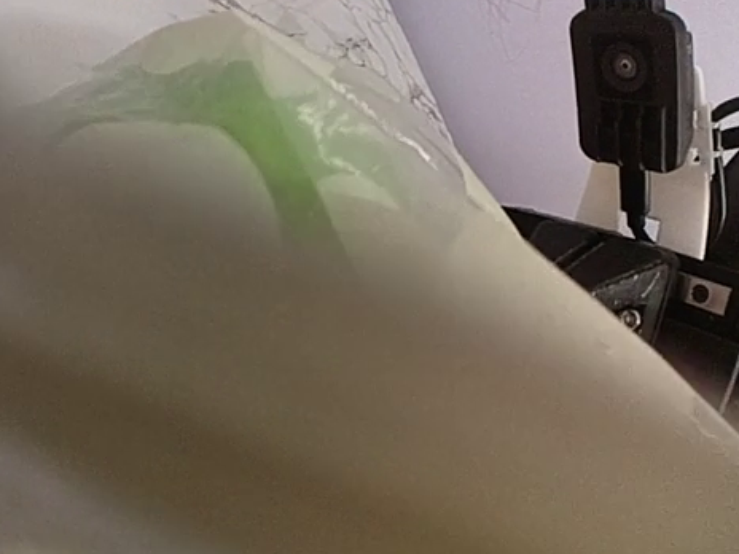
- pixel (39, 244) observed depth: 106 mm
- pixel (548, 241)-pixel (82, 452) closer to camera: Pixel (82, 452)
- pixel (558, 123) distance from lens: 597 mm
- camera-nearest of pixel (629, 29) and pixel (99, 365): Pixel (99, 365)
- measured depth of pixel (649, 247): 147 mm
